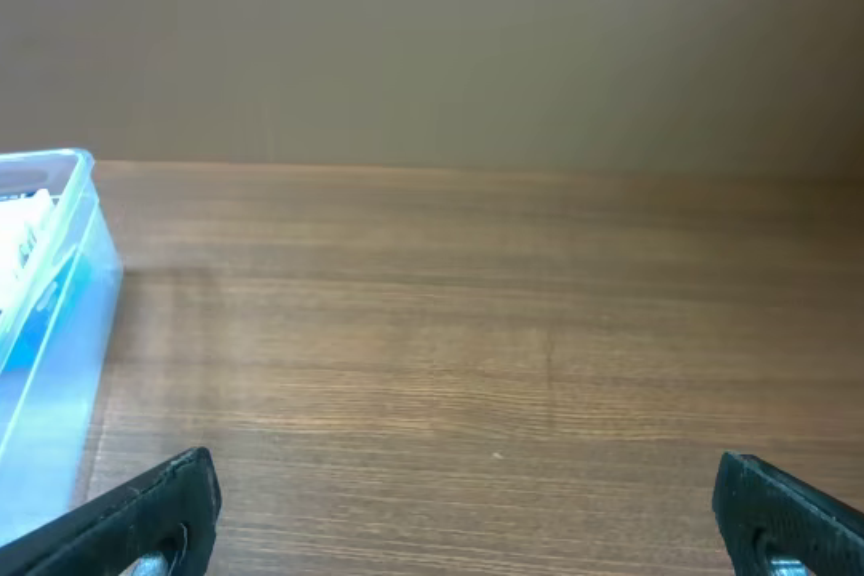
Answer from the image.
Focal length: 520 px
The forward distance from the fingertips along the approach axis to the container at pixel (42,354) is 6 inches.
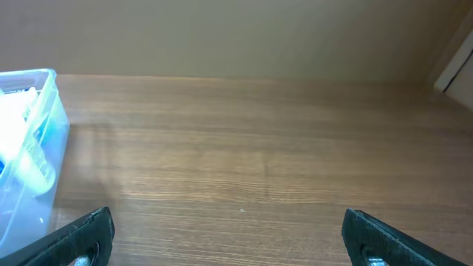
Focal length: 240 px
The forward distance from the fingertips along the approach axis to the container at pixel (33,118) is 7 inches.
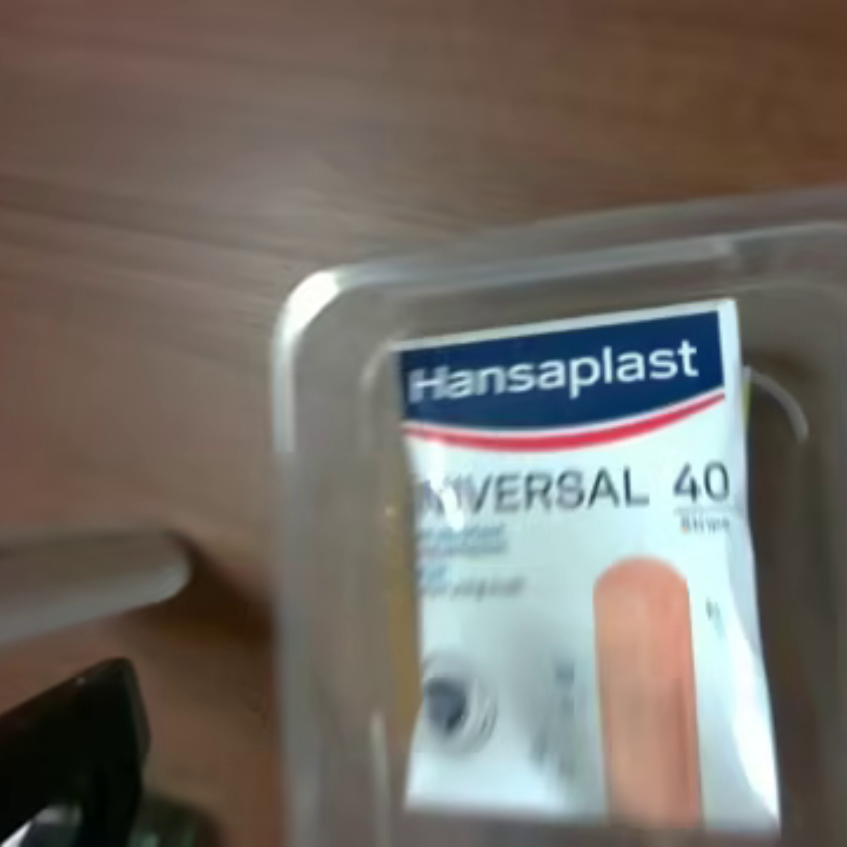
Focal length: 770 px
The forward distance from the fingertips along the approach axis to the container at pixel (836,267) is 6 inches.
